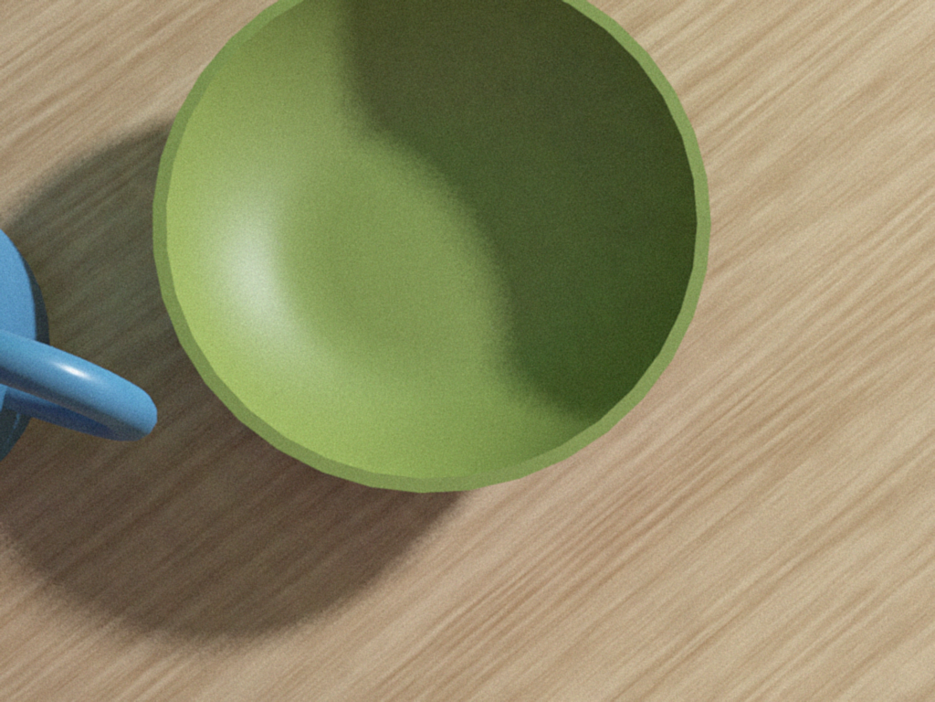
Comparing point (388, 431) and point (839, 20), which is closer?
point (388, 431)

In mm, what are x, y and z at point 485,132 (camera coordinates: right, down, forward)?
(4, -51, 389)

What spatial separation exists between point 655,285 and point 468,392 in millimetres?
48

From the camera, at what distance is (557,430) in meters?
0.357

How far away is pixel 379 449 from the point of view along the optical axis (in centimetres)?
36.0

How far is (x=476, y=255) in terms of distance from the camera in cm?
38.3

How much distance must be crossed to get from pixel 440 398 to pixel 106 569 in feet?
0.276

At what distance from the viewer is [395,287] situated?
0.381m

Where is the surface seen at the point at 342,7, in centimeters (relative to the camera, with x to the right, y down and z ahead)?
(-2.8, -7.8, 37.5)

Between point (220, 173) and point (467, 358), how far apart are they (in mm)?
70

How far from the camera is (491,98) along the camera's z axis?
38.8 centimetres

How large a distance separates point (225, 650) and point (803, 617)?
129 millimetres

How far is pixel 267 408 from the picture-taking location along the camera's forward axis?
1.170 feet

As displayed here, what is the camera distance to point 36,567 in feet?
1.219

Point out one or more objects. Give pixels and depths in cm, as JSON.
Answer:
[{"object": "bowl", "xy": [431, 233], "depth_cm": 38.4}]

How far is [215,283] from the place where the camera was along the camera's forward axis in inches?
14.52

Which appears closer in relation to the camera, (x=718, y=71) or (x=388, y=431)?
(x=388, y=431)
